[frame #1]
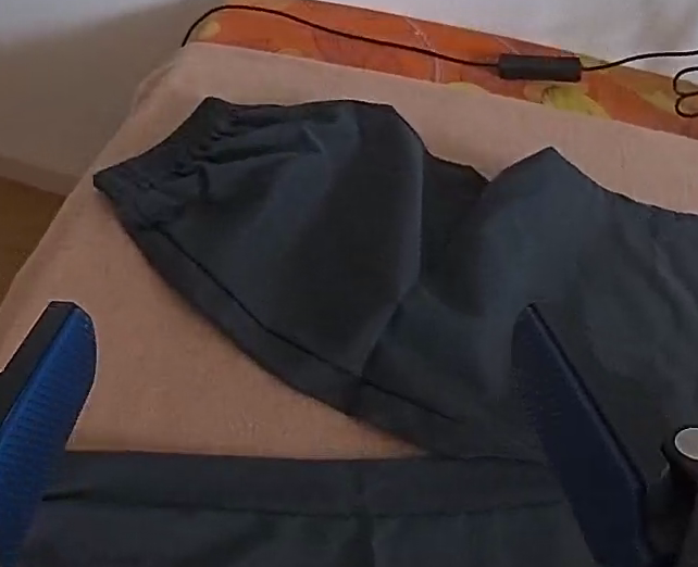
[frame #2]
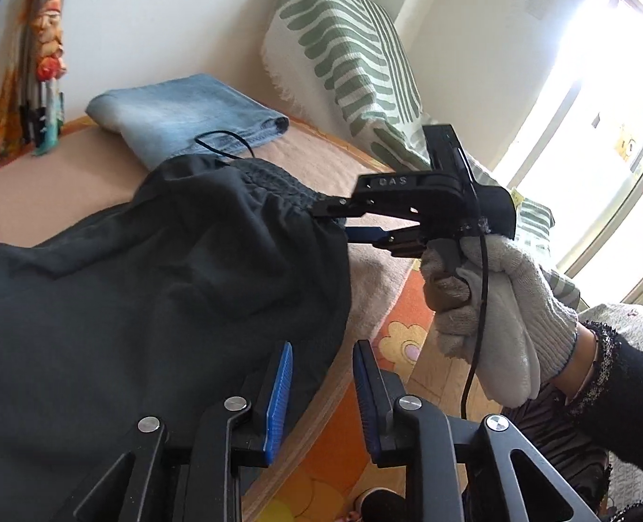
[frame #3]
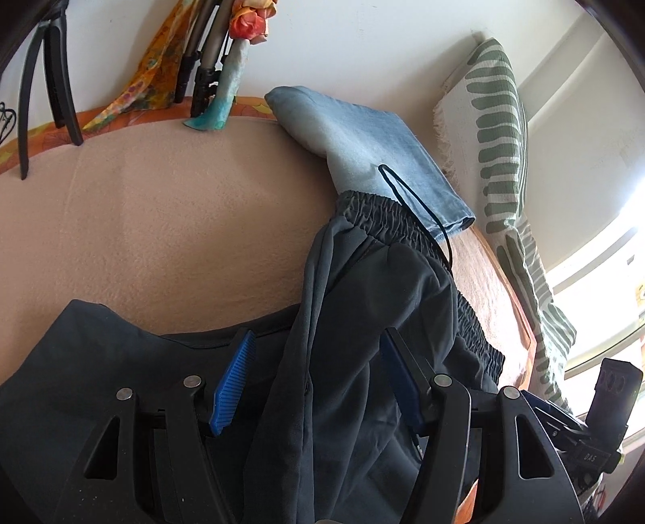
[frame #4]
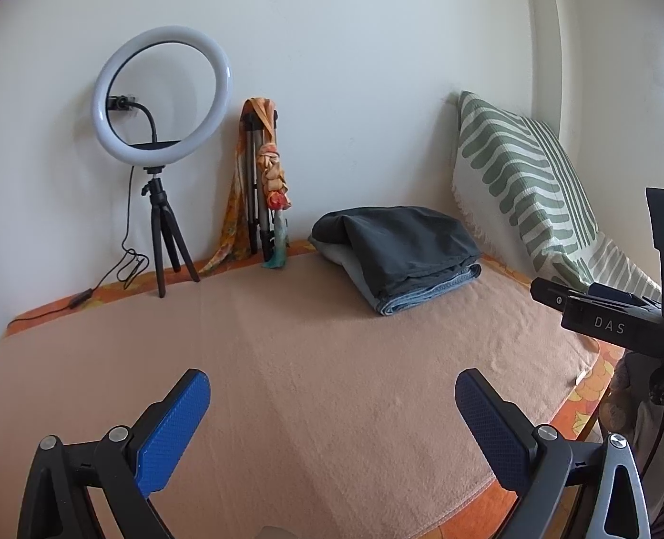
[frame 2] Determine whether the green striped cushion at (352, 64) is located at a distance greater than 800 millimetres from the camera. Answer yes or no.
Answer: no
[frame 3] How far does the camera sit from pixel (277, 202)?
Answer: 219 millimetres
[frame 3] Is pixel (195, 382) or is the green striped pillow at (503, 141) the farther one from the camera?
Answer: the green striped pillow at (503, 141)
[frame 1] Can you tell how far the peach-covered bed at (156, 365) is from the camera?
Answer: 327 millimetres
